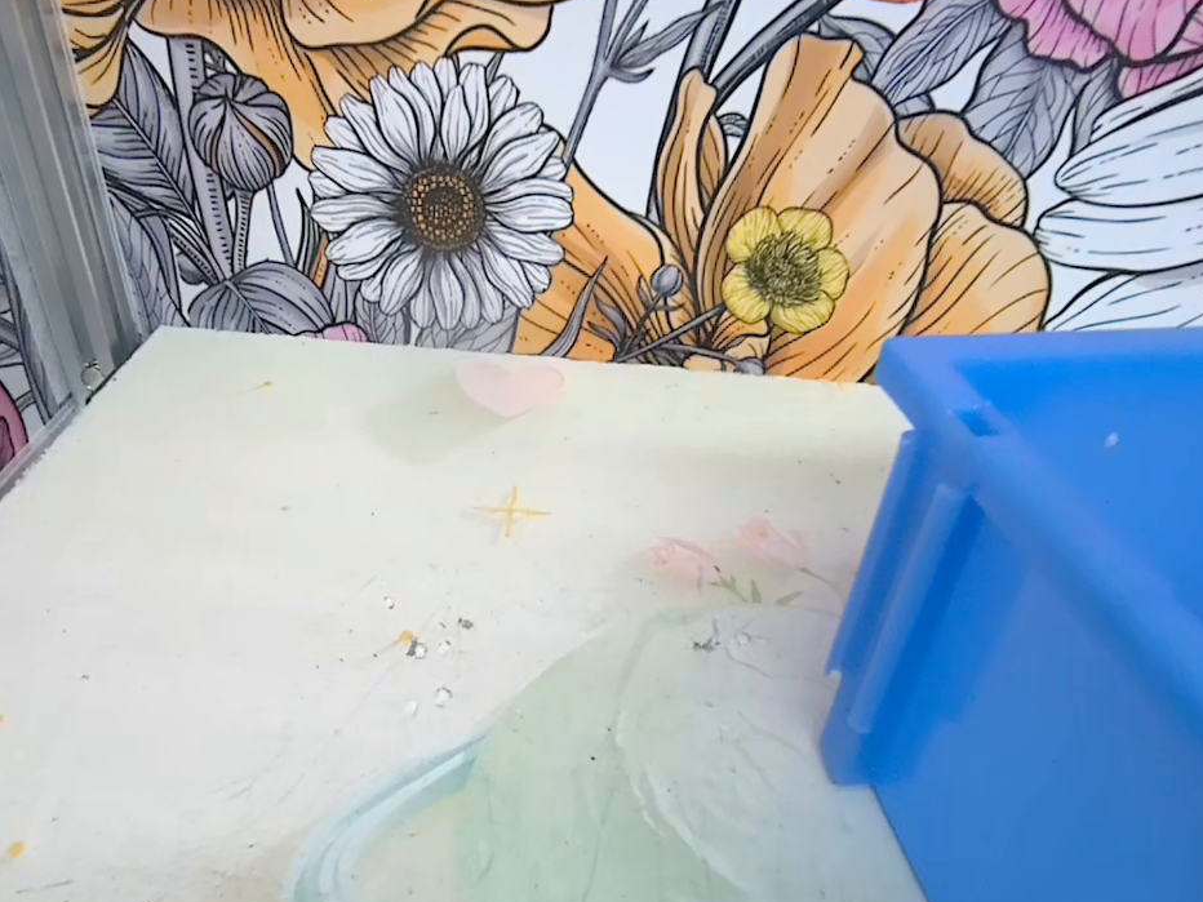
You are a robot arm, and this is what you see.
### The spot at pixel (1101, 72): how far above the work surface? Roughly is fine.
0.13 m

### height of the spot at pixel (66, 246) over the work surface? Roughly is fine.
0.04 m

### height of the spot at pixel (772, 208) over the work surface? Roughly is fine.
0.07 m

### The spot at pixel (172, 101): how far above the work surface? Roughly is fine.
0.10 m

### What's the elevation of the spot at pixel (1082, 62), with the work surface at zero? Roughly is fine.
0.13 m

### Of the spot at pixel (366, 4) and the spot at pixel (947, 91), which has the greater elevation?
The spot at pixel (366, 4)

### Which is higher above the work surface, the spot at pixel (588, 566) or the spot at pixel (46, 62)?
The spot at pixel (46, 62)

